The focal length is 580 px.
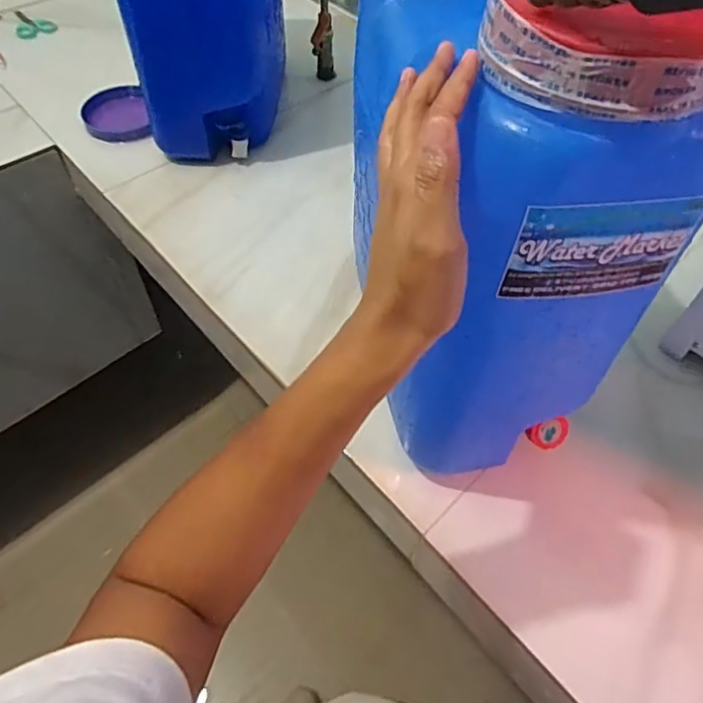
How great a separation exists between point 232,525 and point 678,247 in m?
0.288

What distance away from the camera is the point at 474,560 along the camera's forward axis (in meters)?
0.544

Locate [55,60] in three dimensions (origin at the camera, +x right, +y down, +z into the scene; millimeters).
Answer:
(-505, -501, 939)

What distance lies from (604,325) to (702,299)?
0.257 meters

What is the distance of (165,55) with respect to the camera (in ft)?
2.163

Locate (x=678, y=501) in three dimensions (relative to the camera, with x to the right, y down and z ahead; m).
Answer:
(0.305, 0.133, 0.556)

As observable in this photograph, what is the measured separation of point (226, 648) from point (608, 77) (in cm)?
73.2

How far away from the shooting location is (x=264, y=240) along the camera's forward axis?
0.718 meters

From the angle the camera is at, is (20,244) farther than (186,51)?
Yes

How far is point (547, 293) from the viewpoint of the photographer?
33.2 centimetres

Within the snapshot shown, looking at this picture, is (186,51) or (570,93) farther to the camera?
(186,51)

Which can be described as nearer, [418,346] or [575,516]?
[418,346]

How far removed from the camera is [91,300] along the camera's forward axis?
3.551 feet

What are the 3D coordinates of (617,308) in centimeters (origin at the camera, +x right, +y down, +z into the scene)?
(17.2, -3.0, 36.5)

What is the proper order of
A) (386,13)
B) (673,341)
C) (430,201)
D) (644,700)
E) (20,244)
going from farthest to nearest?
(20,244) > (673,341) > (644,700) > (386,13) > (430,201)

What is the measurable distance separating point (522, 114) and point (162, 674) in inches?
11.79

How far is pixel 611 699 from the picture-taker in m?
0.490

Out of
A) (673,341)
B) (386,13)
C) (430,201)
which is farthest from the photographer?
(673,341)

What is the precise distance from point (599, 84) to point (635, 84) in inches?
0.59

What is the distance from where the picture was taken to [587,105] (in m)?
0.240

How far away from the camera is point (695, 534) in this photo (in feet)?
1.773

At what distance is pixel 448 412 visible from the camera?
18.43 inches

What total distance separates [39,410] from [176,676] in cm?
100.7
